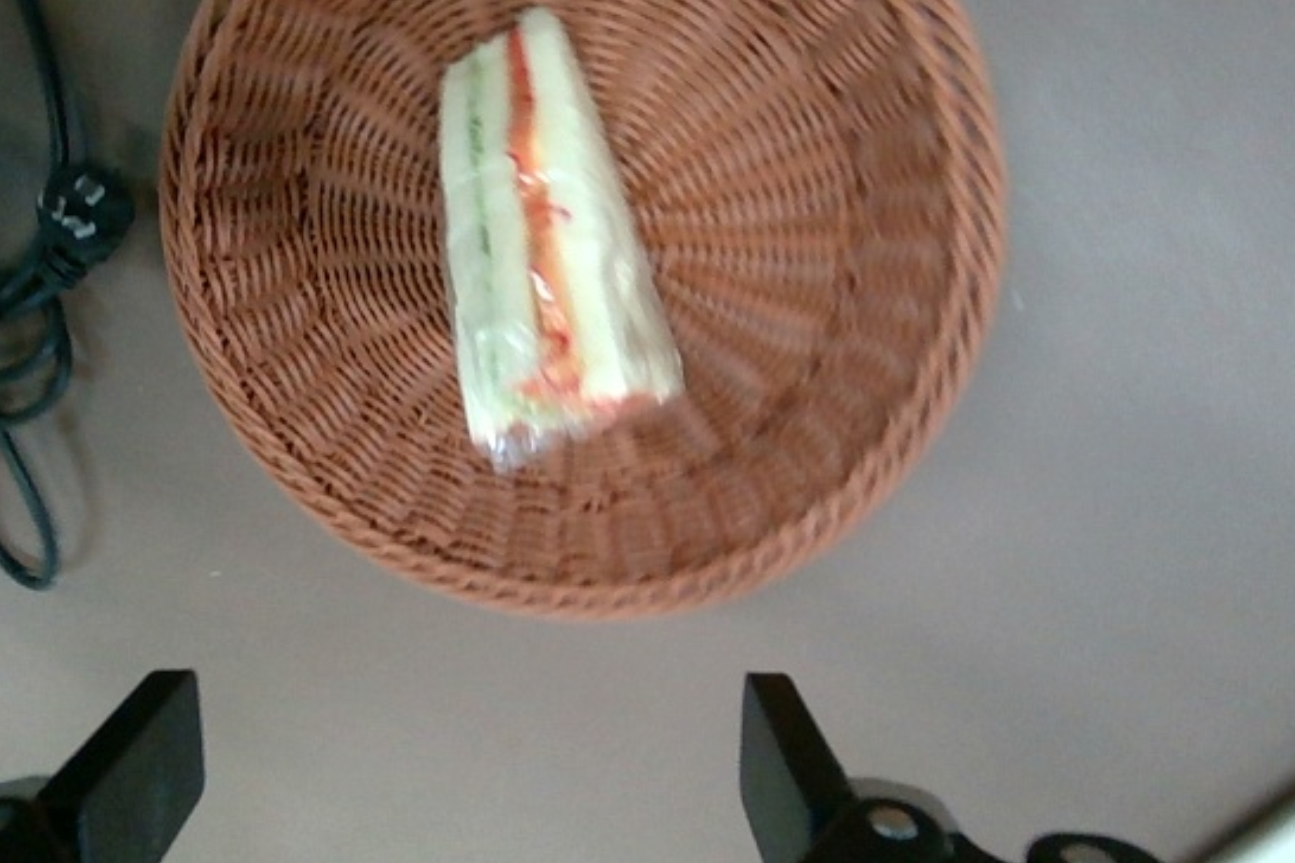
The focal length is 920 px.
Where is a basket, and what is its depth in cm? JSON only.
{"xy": [850, 425], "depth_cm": 33.9}
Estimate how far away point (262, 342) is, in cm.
36.9
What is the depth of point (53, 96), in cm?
37.7
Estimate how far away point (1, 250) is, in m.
0.41
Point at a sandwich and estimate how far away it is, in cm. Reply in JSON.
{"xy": [546, 245], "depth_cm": 27.5}
